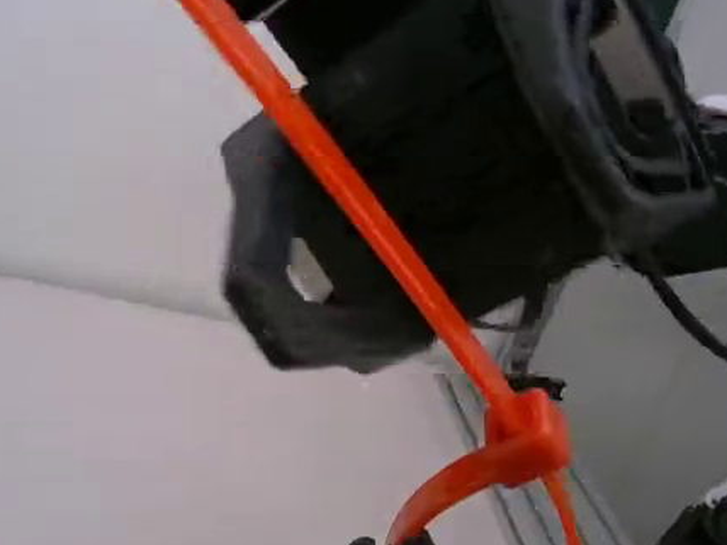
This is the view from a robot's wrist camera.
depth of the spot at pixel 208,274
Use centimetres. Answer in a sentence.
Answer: In this image, the depth of the spot at pixel 208,274 is roughly 90.2cm.
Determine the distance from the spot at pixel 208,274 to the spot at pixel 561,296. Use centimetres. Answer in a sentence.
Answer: Taking depth into account, the spot at pixel 208,274 and the spot at pixel 561,296 are 48.5cm apart.
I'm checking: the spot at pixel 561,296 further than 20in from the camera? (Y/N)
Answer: Y
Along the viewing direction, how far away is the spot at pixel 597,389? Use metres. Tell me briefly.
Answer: The spot at pixel 597,389 is at a depth of 0.987m.
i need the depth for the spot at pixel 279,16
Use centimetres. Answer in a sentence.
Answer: The estimated depth of the spot at pixel 279,16 from the camera is 17.2cm.
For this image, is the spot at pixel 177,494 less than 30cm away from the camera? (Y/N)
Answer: N
